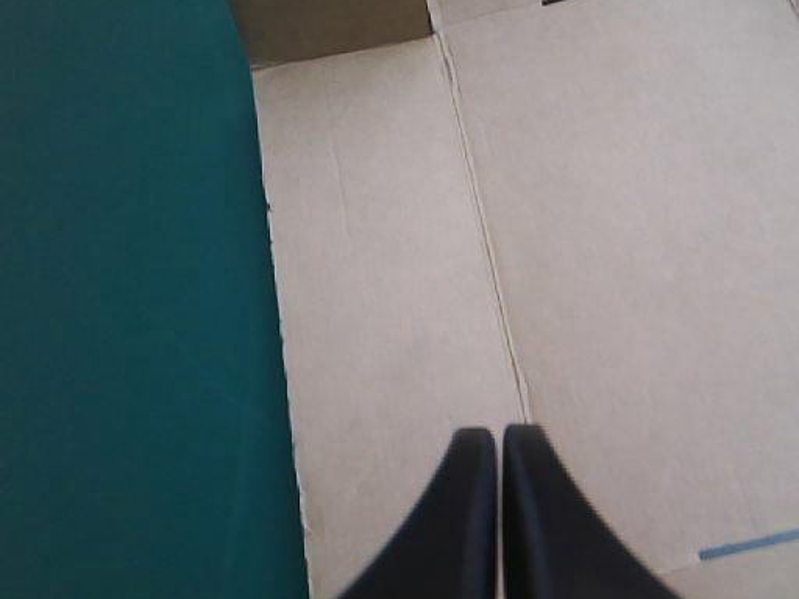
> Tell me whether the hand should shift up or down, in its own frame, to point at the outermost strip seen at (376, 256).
Down.
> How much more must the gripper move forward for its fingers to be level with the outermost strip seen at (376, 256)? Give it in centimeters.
Around 23.6 centimeters.
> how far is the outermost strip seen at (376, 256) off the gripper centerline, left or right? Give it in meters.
Left: 0.053 meters.
